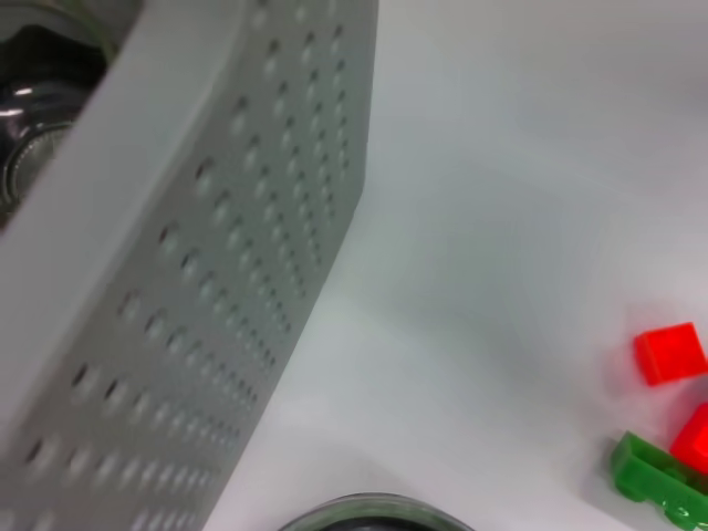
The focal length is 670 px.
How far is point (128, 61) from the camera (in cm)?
6.8
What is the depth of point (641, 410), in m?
0.21
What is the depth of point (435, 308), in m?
0.22
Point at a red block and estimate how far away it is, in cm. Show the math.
Pixel: (669, 354)
Edge pixels: (663, 328), (675, 379)
Apparent size = √((675 - 663)² + (379 - 328)²) = 52 px
Physical size ≈ 1.5 cm
Depth = focal length · physical size / apparent size = 670 · 1.5 / 52 = 19.3 cm
